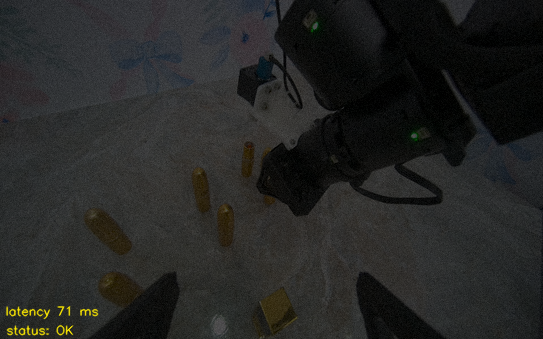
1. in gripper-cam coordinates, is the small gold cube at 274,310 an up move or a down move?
down
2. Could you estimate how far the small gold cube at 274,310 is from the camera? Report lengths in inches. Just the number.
5.8
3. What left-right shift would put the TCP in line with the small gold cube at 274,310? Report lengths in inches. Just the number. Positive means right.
0.2
